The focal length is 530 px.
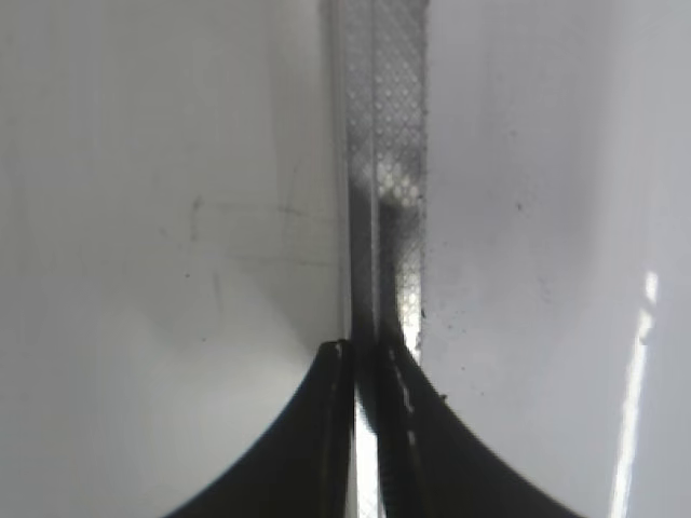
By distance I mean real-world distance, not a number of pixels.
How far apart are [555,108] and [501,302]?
4.1 centimetres

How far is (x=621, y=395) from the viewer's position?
0.427 ft

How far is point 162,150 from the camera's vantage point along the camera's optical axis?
0.345 ft

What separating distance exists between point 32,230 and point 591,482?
0.145 meters

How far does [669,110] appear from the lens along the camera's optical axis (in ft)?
0.356

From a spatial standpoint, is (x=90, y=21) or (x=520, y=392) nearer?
(x=90, y=21)

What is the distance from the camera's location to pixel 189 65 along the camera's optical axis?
0.100m

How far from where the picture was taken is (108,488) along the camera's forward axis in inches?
5.10

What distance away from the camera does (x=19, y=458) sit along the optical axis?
0.410 ft

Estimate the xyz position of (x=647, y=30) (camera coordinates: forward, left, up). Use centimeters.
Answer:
(10.3, -5.8, 4.1)

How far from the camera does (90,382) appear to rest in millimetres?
117

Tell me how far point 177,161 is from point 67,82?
23mm

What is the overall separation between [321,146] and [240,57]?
22mm

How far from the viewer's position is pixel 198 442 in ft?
0.418

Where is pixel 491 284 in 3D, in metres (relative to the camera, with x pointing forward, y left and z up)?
(0.113, -0.031, -0.009)

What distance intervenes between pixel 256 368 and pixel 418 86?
0.069 metres

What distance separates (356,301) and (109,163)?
0.186 ft

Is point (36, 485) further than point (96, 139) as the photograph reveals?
Yes

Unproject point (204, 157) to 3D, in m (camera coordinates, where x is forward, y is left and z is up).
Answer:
(0.106, 0.028, 0.017)

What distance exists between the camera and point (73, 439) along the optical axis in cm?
12.1
